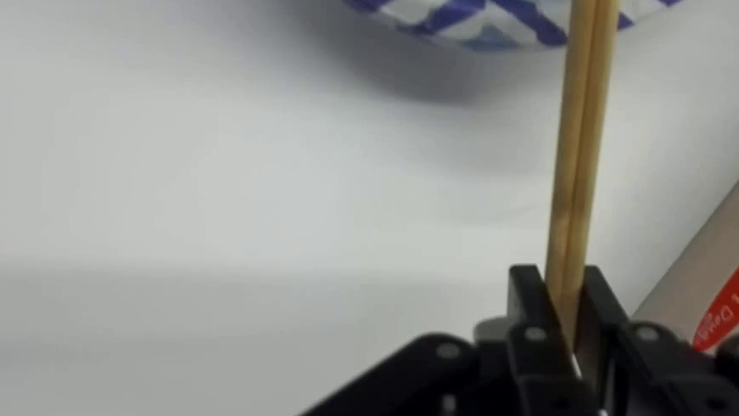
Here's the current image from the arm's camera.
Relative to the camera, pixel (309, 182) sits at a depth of 20 cm.
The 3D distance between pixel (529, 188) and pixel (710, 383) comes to 11 cm.
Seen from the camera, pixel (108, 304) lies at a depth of 22 cm.
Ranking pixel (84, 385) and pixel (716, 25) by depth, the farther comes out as pixel (84, 385).
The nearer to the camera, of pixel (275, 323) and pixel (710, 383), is pixel (710, 383).
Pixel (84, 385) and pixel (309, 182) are 11 cm apart.
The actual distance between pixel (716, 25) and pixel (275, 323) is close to 17 cm.
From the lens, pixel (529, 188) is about 20 cm away.
